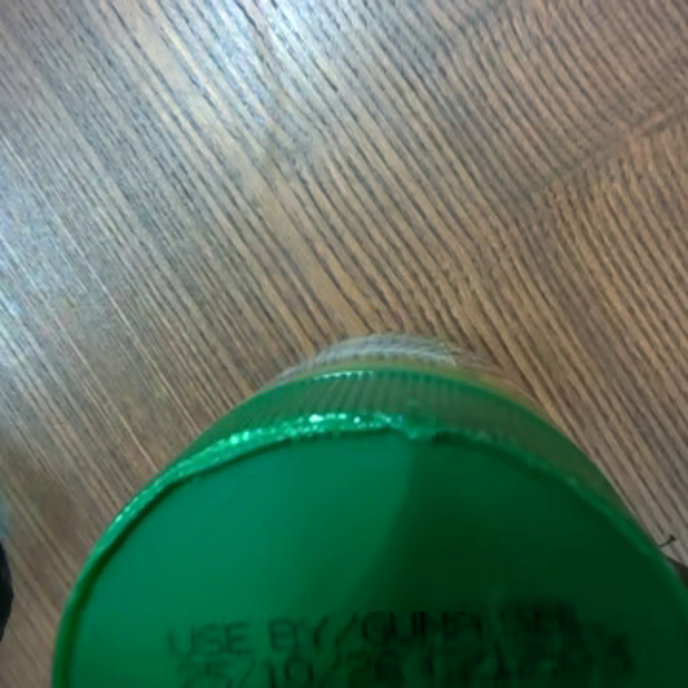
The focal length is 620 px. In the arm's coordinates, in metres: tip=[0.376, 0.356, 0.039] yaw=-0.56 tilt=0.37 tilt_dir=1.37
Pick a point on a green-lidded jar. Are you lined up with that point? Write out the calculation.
Green-lidded jar: at (383, 537)
Where the gripper would land: (336, 475)
Error right in the image ≈ 0.012 m
Error up in the image ≈ 0.020 m (as if seen from straight overhead; perspective puts the point's pixel below the landing spot)
Image right, in the arm's axes = (cos(yaw), sin(yaw)) = (cos(-0.56), sin(-0.56)) = (0.847, -0.531)
Image up, in the arm's axes = (-sin(yaw), cos(yaw)) = (0.531, 0.847)
Move = error right × image right + error up × image up = 0.012 × (0.847, -0.531) + 0.020 × (0.531, 0.847) = (0.021, 0.011) m
New position = tip + move = (0.376, 0.356) + (0.021, 0.011) = (0.397, 0.367) m
Distance to move = √(0.021² + 0.011²) = 0.024 m
Lined up (within 0.02 m)? 0.024 ≥ 0.02, so no
